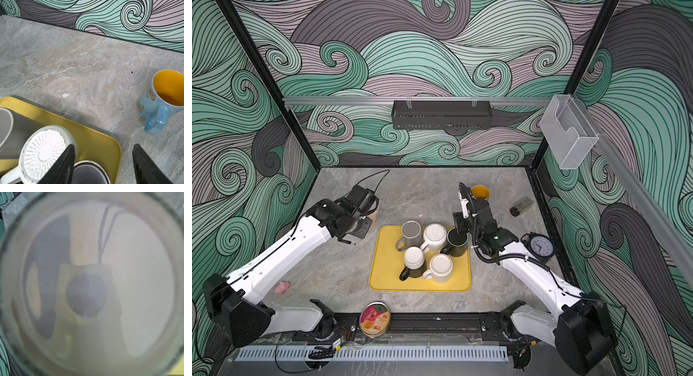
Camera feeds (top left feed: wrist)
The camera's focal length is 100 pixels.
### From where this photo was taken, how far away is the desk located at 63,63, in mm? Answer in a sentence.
The desk located at 63,63 appears at a camera distance of 409 millimetres.

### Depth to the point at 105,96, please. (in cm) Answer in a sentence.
The estimated depth of the point at 105,96 from the camera is 32.5 centimetres.

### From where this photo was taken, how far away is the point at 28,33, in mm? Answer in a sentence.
The camera sees the point at 28,33 at a depth of 520 millimetres.

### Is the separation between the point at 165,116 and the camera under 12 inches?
yes

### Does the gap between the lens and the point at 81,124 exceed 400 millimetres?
no

